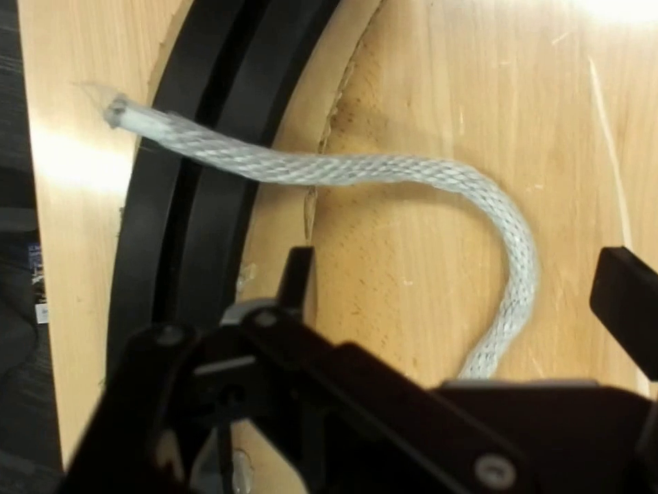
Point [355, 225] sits 331 millimetres from the camera.
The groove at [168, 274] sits 284 millimetres from the camera.
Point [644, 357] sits 128 millimetres from the camera.
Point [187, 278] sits 277 millimetres from the camera.
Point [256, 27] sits 263 millimetres from the camera.
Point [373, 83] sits 326 millimetres from the camera.
